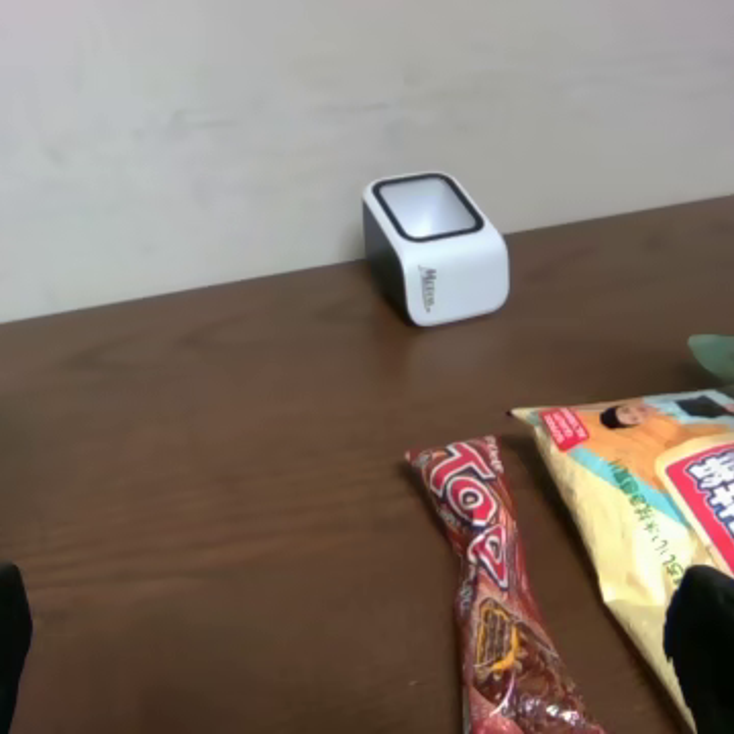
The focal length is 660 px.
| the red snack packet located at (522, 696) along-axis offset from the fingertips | 89 mm |
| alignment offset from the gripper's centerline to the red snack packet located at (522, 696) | 64 mm to the right; 136 mm down |
